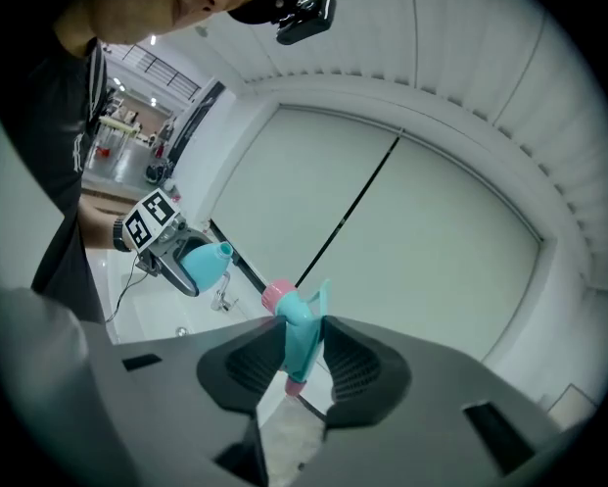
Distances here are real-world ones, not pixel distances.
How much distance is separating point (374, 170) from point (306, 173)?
48.2cm

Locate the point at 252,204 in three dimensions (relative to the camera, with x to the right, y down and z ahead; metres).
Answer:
(-0.455, -0.344, 1.231)

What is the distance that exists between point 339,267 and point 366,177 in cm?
62.1

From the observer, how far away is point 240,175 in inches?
51.59

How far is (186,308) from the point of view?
0.607 meters

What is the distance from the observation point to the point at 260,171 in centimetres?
121.3

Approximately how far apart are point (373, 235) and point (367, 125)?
0.826 meters

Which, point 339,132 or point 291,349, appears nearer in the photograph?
point 291,349

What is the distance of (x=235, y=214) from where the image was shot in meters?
1.307

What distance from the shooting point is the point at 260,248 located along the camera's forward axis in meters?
1.177

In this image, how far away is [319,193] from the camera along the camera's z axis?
3.300 feet

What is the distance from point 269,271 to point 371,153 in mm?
1150

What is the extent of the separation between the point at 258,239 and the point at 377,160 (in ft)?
3.499

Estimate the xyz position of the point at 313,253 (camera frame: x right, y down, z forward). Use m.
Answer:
(0.067, 0.067, 1.006)

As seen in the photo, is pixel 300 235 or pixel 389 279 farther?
pixel 300 235

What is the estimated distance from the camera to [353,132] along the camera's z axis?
912 mm

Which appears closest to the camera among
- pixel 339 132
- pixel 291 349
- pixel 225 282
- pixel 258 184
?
pixel 291 349

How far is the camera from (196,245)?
274 millimetres

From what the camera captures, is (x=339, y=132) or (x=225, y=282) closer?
(x=225, y=282)

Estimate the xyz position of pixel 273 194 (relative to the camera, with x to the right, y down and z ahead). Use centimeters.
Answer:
(-24.6, -39.8, 115.1)

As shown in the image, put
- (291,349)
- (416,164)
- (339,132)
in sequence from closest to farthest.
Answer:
(291,349), (416,164), (339,132)

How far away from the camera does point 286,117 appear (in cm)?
114.0

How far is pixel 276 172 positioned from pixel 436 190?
1.163 metres
